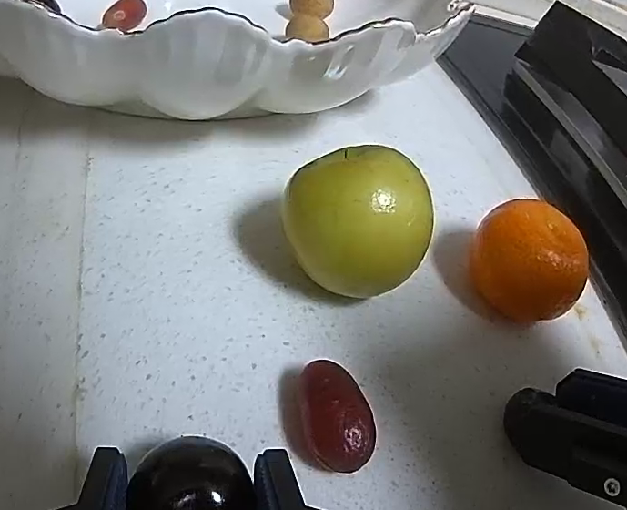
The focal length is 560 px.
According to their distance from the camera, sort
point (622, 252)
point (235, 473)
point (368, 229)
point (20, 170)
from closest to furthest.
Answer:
point (235, 473)
point (368, 229)
point (20, 170)
point (622, 252)

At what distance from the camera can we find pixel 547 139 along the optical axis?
0.972 ft

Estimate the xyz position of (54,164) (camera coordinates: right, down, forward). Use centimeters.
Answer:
(-9.9, -3.8, 20.0)

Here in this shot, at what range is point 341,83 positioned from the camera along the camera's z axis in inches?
8.10

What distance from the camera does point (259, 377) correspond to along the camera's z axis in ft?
0.516

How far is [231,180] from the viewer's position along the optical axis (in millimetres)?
214

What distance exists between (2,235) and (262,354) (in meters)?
0.099

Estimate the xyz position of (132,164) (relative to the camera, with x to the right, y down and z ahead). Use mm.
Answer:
(-69, -36, 208)

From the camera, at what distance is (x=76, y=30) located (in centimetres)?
15.4

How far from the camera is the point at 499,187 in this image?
0.256 metres

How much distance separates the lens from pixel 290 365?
6.41 inches

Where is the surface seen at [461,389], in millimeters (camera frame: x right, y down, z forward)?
(49, 41, 171)

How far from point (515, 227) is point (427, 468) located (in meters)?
0.085

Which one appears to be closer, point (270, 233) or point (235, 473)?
point (235, 473)

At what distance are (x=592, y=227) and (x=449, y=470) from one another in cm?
15.7

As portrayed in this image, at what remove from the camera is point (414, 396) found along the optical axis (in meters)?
0.165

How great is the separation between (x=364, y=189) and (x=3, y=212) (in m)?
0.126

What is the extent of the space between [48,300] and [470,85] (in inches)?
10.54

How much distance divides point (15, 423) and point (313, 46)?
14.7 centimetres

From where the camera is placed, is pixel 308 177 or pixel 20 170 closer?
pixel 308 177

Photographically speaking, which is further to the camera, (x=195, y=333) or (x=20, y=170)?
(x=20, y=170)

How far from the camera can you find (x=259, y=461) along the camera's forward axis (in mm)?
114

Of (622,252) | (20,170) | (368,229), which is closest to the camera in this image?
(368,229)
